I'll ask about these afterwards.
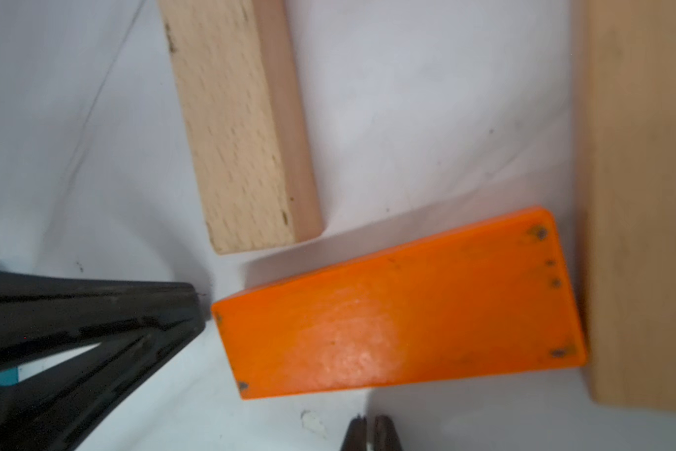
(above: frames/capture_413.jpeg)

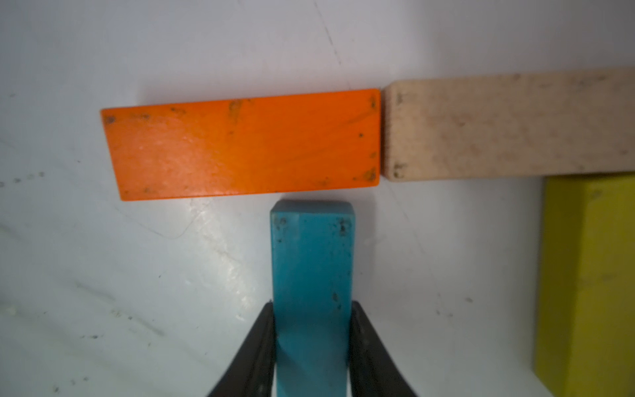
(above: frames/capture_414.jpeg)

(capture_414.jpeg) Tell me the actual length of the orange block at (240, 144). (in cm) approximately 8.7 cm
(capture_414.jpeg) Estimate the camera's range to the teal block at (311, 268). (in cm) approximately 7.4 cm
